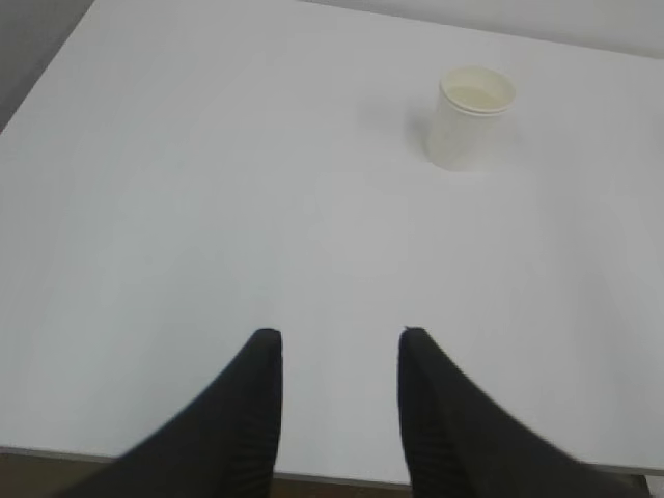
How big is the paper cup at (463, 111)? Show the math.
Real size: about 10.3 cm
Opposite edges: (433, 162), (489, 69)
Apparent size = sqrt((489 - 433)^2 + (162 - 69)^2) = 109 px
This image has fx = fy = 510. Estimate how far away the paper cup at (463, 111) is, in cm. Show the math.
Distance from the camera = focal length * real size / apparent size = 510 * 10.3 / 109 = 48.2 cm
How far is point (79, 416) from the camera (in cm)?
33.4
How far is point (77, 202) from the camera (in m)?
0.439
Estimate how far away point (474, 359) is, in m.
0.393
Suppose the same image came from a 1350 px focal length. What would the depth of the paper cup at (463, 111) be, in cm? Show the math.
Distance from the camera = focal length * real size / apparent size = 1350 * 10.3 / 109 = 127.6 cm
